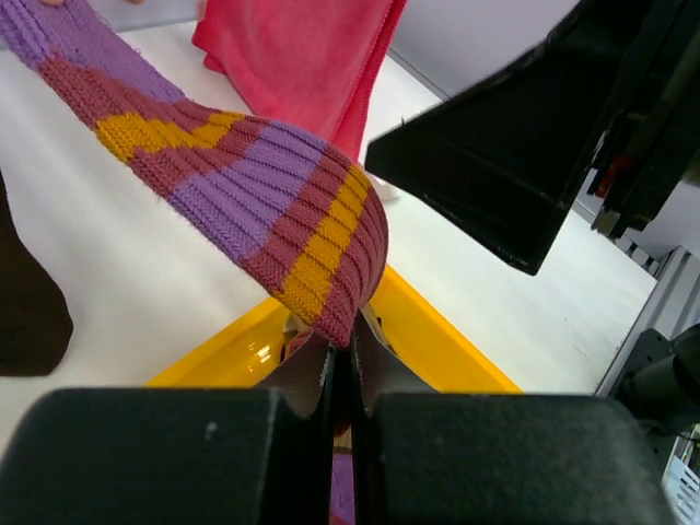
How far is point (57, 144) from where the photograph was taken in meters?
0.419

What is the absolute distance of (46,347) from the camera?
1.024 feet

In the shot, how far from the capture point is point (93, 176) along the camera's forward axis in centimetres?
41.1

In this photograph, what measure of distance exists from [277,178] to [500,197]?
7.3 centimetres

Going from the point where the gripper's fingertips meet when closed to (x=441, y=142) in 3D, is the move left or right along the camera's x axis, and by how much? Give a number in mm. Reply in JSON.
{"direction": "right", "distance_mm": 34}

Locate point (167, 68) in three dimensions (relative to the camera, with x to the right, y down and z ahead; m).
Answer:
(-0.229, -0.245, 0.531)

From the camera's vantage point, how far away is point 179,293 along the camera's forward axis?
0.370 meters

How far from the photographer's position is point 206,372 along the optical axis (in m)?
0.302

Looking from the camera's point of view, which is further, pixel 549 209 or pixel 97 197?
pixel 97 197

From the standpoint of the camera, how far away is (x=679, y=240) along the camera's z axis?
62.9cm

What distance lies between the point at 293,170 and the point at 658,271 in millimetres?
675

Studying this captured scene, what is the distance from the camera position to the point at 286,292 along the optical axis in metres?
0.093

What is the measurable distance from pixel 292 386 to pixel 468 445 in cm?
5.3

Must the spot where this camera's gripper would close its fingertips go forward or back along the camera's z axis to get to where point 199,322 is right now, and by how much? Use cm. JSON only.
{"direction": "forward", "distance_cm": 21.1}

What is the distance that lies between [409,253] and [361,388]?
1.315 feet

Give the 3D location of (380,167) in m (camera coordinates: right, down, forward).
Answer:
(0.011, -0.038, 0.168)

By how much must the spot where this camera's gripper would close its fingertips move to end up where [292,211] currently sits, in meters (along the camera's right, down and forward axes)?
(-0.011, -0.031, -0.044)

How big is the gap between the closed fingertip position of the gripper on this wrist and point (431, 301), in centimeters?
30.8

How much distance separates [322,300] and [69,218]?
14.83 inches

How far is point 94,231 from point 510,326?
0.416 metres

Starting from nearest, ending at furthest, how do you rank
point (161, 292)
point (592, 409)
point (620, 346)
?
point (592, 409), point (161, 292), point (620, 346)

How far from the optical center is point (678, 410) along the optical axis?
0.398 m

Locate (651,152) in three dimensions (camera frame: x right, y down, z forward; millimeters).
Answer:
(87, -32, 123)

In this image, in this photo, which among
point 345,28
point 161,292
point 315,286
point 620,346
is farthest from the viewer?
point 620,346

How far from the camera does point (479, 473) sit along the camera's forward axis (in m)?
0.030

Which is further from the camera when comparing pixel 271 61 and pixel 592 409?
pixel 271 61
